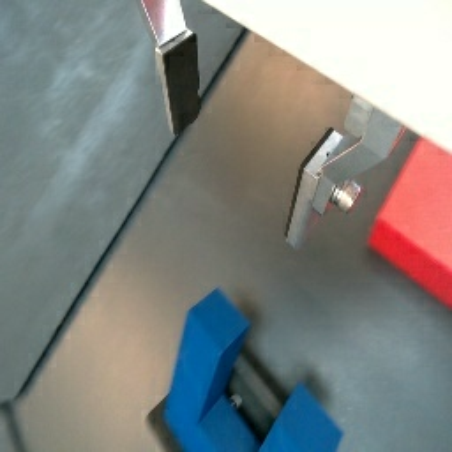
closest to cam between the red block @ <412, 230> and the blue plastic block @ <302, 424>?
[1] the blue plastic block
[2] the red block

[1]

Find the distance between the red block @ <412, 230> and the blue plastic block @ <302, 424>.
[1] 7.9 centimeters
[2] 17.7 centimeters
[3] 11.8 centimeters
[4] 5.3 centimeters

[3]

